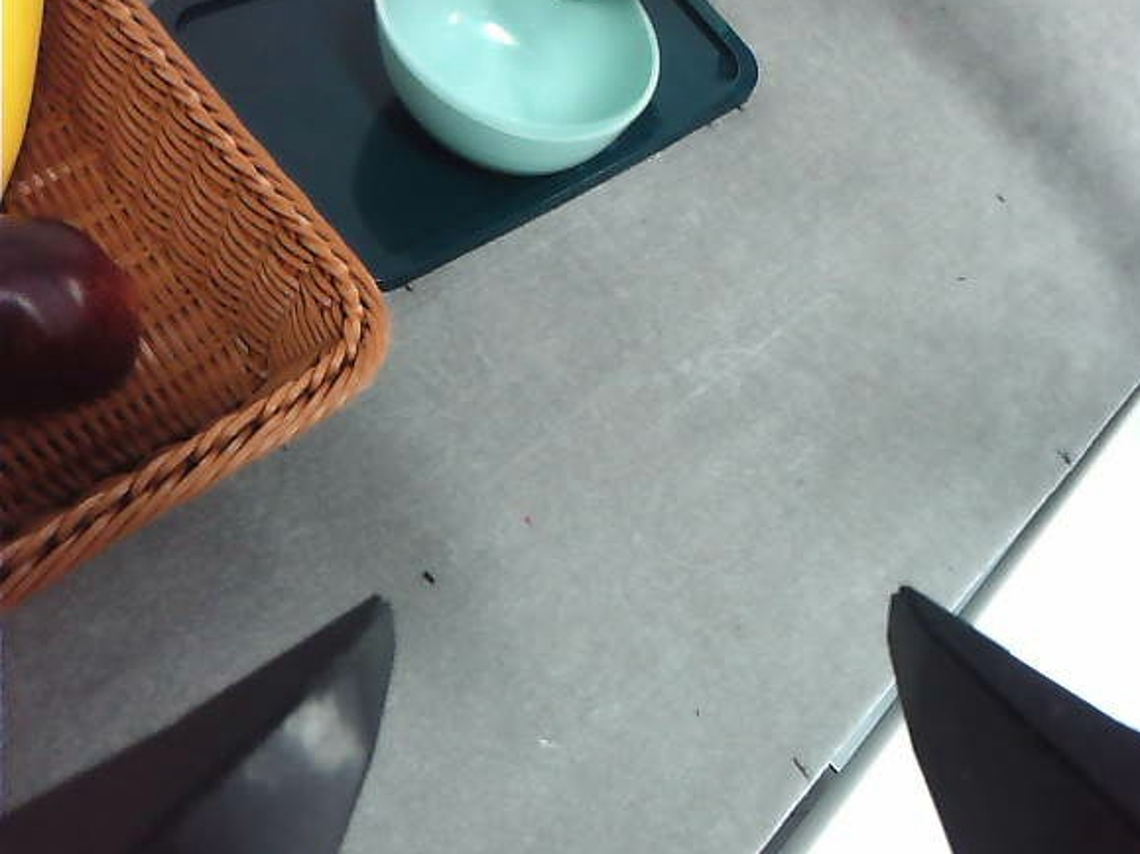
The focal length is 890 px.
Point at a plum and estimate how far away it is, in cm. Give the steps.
Position in the image: (60, 313)
Edge pixels: (70, 227), (70, 408)
Size in pixels = 408 - 227 = 181 px
True size: about 5.6 cm
Depth = focal length * true size / size in pixels = 890 * 5.6 / 181 = 27.5 cm
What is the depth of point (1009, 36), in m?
0.591
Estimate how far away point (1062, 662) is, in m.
0.400
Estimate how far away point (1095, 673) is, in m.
0.403
